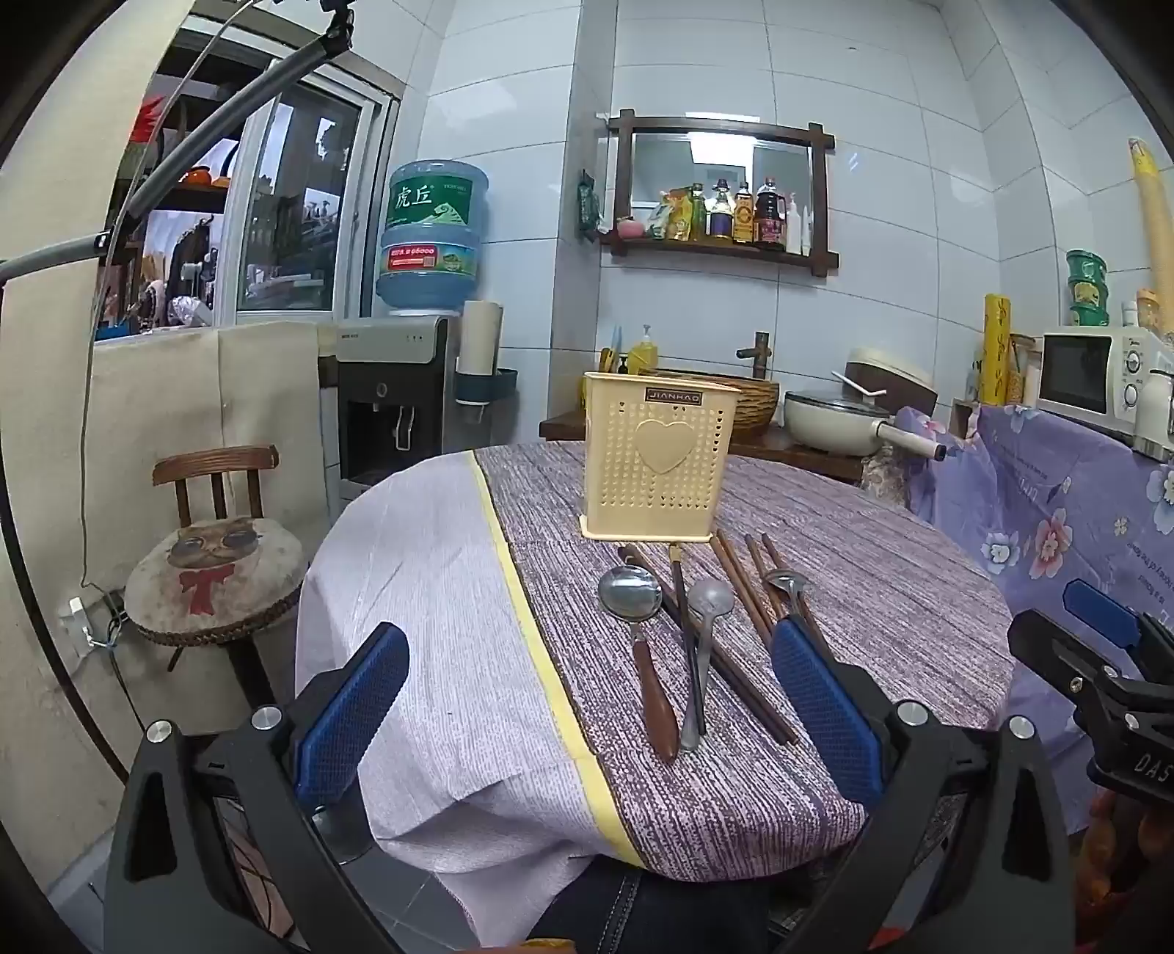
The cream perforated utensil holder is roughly 13.1 centimetres across.
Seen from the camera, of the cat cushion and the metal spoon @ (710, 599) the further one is the cat cushion.
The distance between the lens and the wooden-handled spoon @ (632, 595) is 30.3 centimetres.
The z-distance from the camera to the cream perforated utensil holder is 40.8 centimetres.
